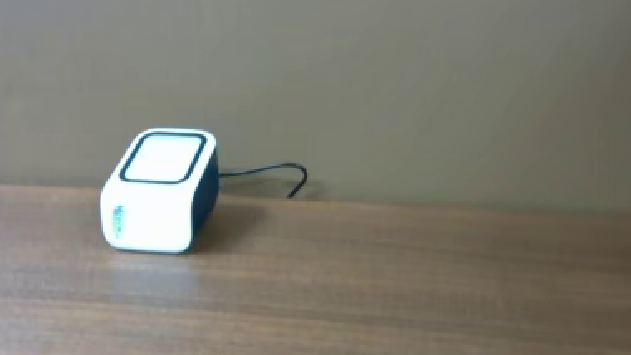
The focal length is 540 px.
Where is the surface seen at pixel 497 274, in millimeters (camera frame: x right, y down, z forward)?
(168, 90, 482)

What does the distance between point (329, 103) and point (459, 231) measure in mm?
199

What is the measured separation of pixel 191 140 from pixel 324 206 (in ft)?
0.539

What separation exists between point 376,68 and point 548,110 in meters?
0.190

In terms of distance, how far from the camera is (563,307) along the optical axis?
1.408 feet

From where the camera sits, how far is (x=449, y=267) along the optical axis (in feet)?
1.617

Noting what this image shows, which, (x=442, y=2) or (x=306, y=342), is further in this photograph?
(x=442, y=2)

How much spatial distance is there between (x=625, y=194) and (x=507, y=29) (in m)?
0.235

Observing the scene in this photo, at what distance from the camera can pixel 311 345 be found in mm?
394

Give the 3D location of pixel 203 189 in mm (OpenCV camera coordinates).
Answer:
(-110, 13, 543)

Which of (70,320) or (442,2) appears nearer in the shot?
(70,320)

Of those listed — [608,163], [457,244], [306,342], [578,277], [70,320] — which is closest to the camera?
[306,342]

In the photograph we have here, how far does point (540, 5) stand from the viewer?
531mm

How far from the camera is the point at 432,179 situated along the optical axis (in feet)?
2.021

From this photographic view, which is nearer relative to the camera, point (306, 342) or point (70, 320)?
point (306, 342)

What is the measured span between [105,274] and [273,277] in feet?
0.496

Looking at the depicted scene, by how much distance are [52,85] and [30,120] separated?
0.185ft

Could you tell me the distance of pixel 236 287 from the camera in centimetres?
46.9

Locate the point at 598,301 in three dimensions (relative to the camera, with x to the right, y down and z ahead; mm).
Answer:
(243, 106, 438)

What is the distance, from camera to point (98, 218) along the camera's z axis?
1.974 ft

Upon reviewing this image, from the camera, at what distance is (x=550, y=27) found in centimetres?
53.7

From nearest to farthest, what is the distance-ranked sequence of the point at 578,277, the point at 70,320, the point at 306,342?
1. the point at 306,342
2. the point at 70,320
3. the point at 578,277

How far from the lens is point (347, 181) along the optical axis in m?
0.634
